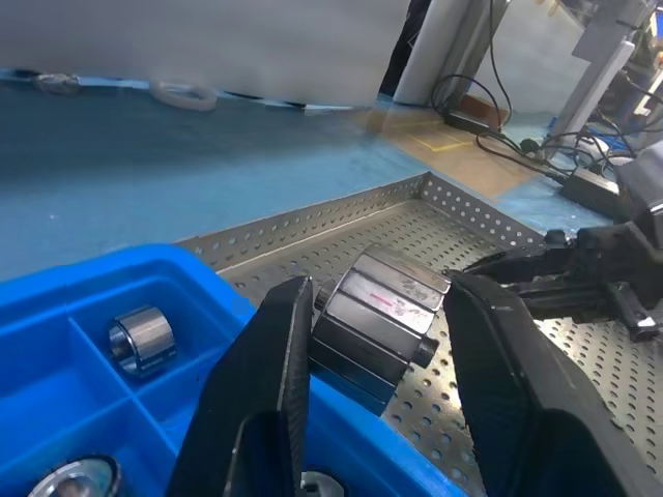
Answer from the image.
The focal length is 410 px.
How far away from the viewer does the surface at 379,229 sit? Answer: 449 millimeters
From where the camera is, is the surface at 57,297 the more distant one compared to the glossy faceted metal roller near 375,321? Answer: Yes
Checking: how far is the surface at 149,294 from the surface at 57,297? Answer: 43 millimeters
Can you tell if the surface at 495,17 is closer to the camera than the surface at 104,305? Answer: No
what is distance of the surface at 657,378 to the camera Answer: 360 millimeters
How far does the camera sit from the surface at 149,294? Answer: 213 millimeters
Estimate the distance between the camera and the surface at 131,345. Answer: 195 millimeters
